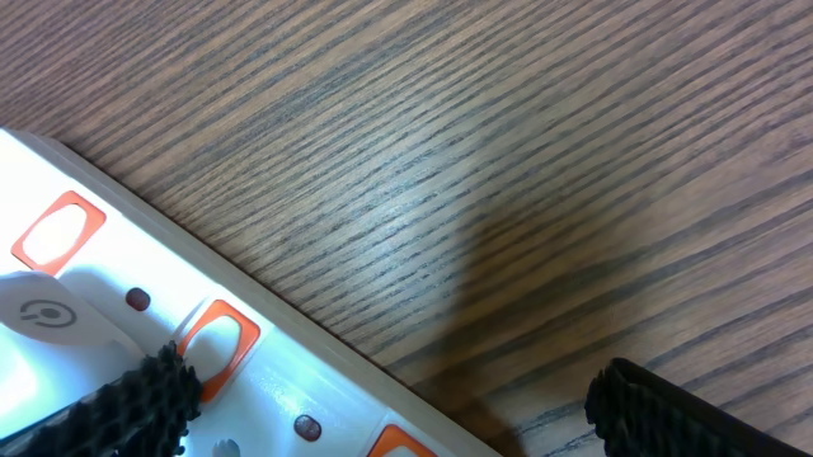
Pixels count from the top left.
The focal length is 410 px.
Input: which way to nudge the arm for the orange rocker located at (216, 345), left or right
Output: left
Input: How much more forward travel do the fingers need to be level with the orange rocker located at (216, 345)?
Output: around 7mm
